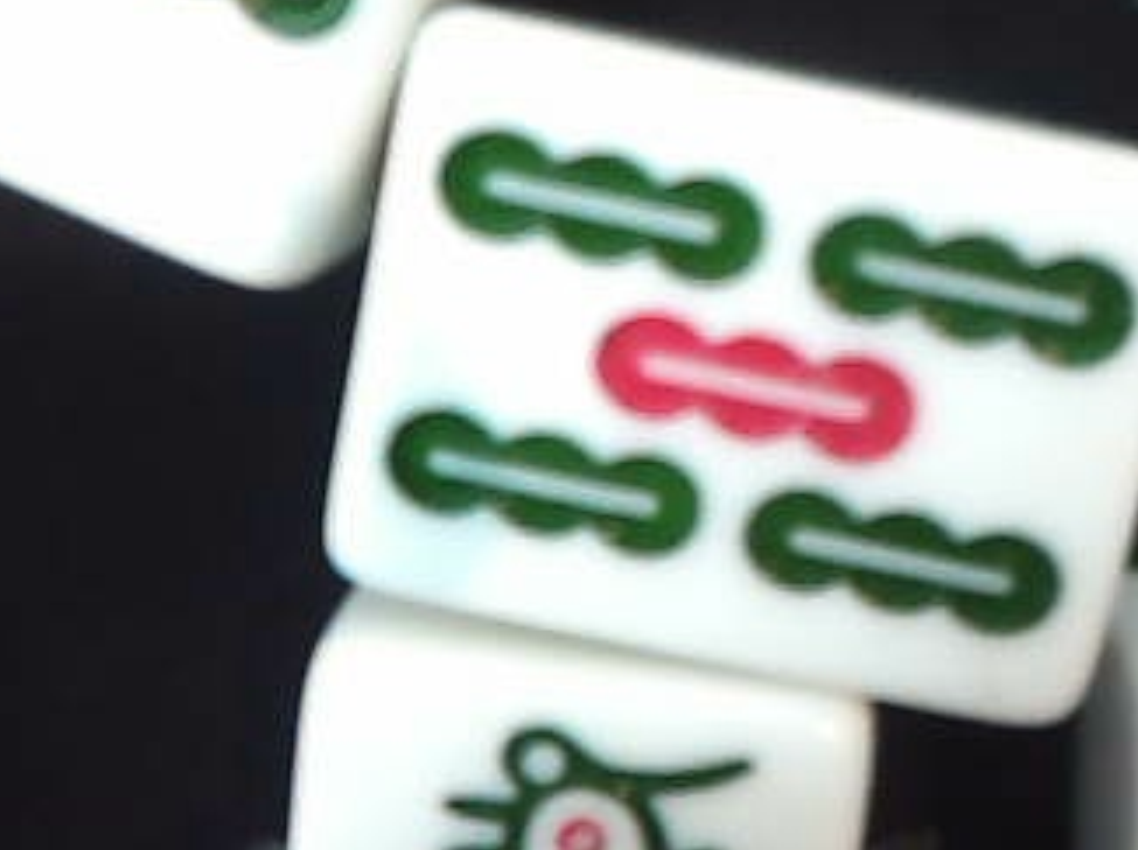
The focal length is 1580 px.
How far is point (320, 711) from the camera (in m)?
0.089
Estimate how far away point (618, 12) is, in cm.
10.2
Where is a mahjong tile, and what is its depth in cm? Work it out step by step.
Location: (768, 372)
Edges: (700, 654), (823, 87)
Apparent size = √((823 - 700)² + (654 - 87)²) = 580 px
Physical size ≈ 3.2 cm
Distance = focal length · physical size / apparent size = 1580 · 3.2 / 580 = 8.7 cm
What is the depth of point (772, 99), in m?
0.082
